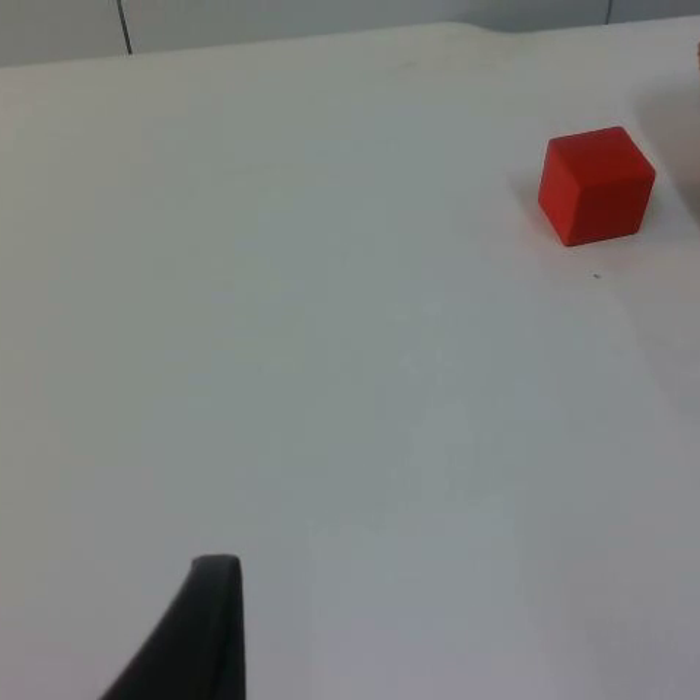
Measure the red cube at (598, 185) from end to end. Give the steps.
Physical span ≈ 7.1 cm
Edges: (539, 197), (655, 174)
Span in pixels = √((655 − 539)² + (197 − 174)²) = 118 px
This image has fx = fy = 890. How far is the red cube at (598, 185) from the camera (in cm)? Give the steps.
Depth = focal length × physical span / span in pixels = 890 × 7.1 / 118 = 53.6 cm
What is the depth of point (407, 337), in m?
0.52
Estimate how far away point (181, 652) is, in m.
0.09
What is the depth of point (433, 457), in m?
0.47
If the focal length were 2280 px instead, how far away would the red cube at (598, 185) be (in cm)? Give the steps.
Depth = focal length × physical span / span in pixels = 2280 × 7.1 / 118 = 137.2 cm
